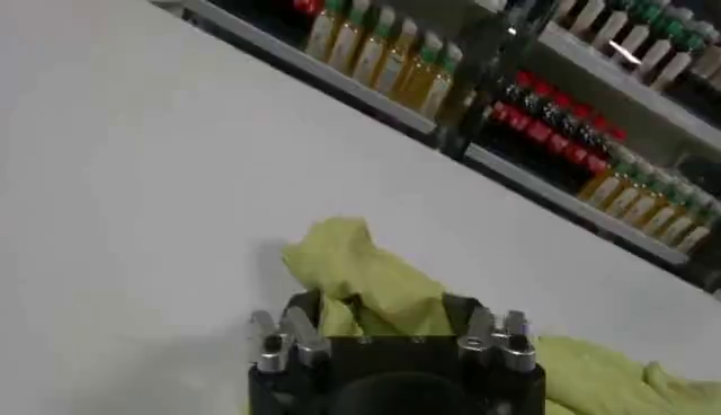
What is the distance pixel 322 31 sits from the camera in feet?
2.908
